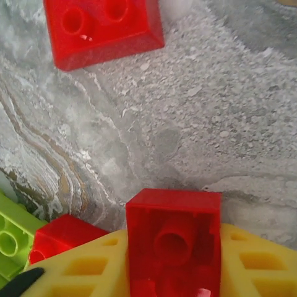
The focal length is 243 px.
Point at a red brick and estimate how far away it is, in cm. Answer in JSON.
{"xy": [173, 241], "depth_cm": 8.1}
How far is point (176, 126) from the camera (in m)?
0.099
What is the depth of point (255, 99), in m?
0.090
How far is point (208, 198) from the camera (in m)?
0.087
